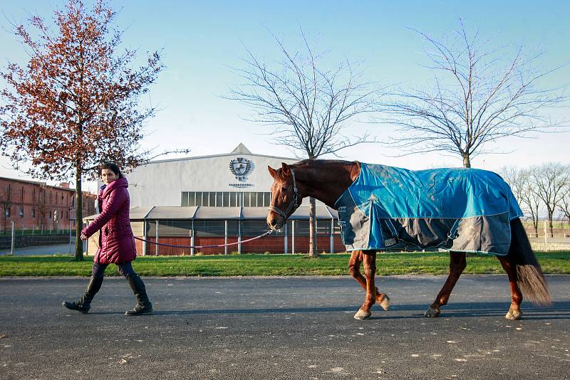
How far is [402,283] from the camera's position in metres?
9.72

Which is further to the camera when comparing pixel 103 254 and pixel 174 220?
pixel 174 220

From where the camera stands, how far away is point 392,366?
3.95 m

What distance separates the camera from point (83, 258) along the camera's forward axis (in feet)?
55.9

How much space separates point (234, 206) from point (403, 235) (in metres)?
33.8

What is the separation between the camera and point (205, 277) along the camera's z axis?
436 inches

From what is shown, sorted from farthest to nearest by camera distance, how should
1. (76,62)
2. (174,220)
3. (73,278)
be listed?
(174,220) > (76,62) > (73,278)

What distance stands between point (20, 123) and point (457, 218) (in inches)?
583

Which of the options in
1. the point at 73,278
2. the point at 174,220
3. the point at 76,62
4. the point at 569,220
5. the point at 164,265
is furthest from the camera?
the point at 569,220

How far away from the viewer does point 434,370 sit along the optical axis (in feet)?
12.7

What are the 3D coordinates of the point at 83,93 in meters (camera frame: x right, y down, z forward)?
(-6.76, -3.24, 15.80)

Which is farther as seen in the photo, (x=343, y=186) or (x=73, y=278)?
(x=73, y=278)

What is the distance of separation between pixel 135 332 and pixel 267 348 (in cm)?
161

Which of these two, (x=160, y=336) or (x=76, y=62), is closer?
(x=160, y=336)

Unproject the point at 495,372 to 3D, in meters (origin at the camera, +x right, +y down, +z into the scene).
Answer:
(1.71, 1.49, 3.83)

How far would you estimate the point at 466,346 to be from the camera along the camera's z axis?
15.3ft

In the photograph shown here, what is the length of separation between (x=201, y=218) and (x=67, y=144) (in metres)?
16.0

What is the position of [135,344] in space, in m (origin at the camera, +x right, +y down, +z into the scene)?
(-1.47, 1.53, 4.63)

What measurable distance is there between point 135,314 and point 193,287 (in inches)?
118

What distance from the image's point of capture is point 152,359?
163 inches

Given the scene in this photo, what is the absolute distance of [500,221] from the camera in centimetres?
585

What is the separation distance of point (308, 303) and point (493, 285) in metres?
4.43

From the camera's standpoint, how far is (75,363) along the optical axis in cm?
400
